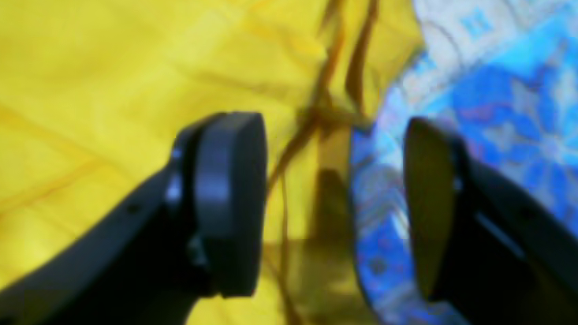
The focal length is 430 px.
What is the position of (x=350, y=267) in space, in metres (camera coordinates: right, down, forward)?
(0.027, 0.045, 0.183)

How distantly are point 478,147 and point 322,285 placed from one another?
0.293 ft

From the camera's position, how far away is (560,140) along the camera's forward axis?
17.5cm

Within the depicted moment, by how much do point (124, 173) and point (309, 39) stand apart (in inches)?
3.72

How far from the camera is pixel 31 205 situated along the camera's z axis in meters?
0.196

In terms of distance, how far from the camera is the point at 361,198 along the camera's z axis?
0.184 metres

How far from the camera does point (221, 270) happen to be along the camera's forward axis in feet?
0.295

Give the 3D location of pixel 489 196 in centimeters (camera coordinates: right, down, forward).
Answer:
(3.8, 0.6, 7.8)

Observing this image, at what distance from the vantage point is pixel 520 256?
6.7 cm

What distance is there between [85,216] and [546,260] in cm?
18.3

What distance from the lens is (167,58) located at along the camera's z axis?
18.1 centimetres

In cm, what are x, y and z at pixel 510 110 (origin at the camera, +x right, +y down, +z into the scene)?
(9.5, -2.2, 17.8)

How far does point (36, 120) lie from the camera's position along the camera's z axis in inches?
7.38

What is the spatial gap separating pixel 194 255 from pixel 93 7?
5.44 inches

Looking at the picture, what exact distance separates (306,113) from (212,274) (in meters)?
0.100

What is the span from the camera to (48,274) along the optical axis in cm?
6.6

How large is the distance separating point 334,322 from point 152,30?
0.142m

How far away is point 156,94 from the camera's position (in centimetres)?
18.2
